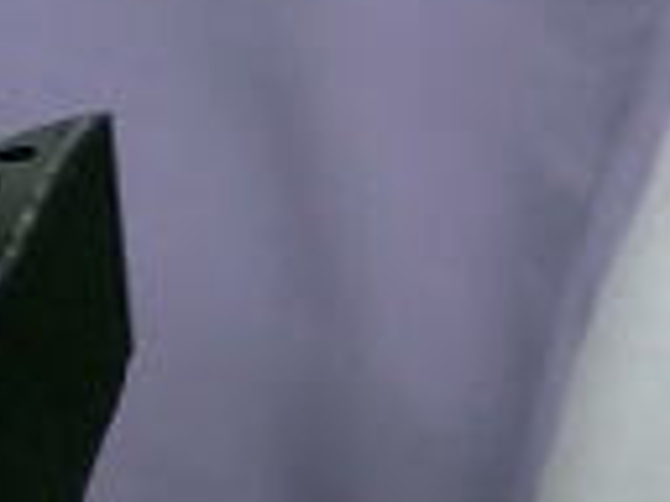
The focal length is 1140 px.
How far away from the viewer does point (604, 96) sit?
18.0 cm

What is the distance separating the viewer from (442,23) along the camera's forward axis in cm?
19.2

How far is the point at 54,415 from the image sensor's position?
8.8 centimetres

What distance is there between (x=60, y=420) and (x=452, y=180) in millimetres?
95

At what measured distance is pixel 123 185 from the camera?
0.578ft

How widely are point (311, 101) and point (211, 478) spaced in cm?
6.6

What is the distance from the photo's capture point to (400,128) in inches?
7.06

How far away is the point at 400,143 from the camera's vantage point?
0.582ft

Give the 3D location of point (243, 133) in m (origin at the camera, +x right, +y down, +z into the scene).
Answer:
(-0.014, -0.019, 0.181)

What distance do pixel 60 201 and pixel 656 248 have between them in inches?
3.87

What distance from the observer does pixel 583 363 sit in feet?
0.503

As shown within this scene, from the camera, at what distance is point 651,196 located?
169 mm

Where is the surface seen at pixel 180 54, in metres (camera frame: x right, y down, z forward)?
(-0.026, -0.033, 0.192)

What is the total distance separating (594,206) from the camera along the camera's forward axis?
0.168 m

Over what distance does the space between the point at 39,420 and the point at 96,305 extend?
0.017 m

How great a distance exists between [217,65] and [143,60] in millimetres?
13

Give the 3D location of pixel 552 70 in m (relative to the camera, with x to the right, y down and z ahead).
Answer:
(0.035, -0.029, 0.184)
